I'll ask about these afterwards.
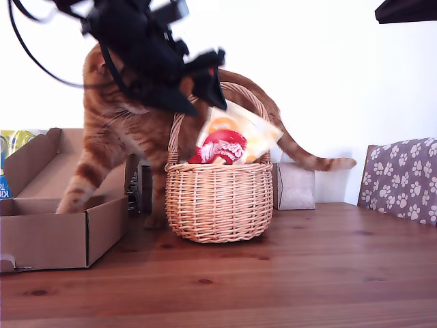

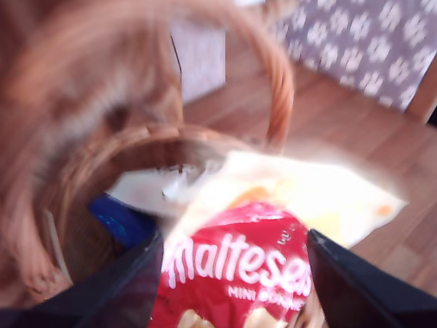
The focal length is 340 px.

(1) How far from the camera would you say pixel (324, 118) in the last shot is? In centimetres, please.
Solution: Around 50.2 centimeters.
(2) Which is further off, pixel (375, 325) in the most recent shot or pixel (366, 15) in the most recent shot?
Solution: Pixel (366, 15) in the most recent shot.
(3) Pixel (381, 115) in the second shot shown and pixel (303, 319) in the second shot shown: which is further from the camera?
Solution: Pixel (381, 115) in the second shot shown.
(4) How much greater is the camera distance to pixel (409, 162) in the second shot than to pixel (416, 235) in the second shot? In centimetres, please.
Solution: Around 7.2 centimeters.
